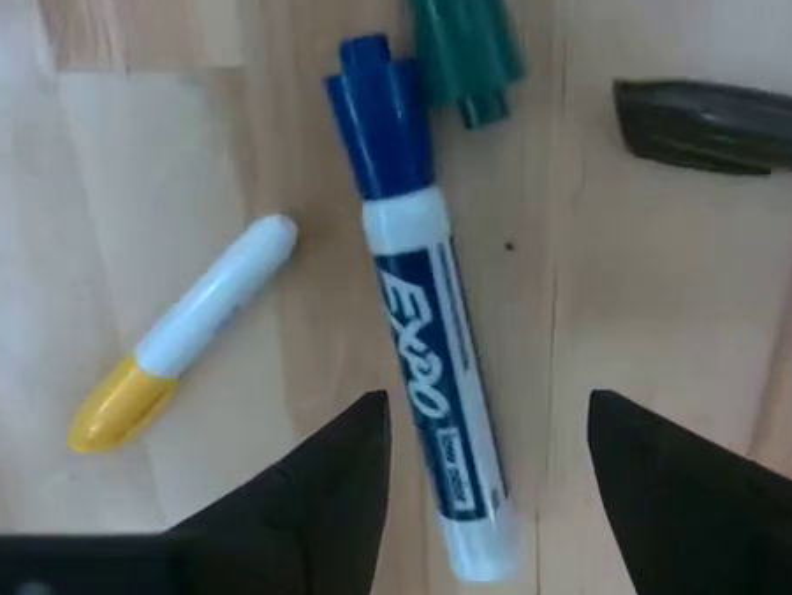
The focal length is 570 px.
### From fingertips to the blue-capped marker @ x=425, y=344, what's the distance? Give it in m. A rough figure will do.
0.02 m

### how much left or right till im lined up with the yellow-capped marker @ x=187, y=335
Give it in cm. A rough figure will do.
7 cm left

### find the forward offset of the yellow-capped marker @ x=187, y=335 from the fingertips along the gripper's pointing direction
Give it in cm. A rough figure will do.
3 cm

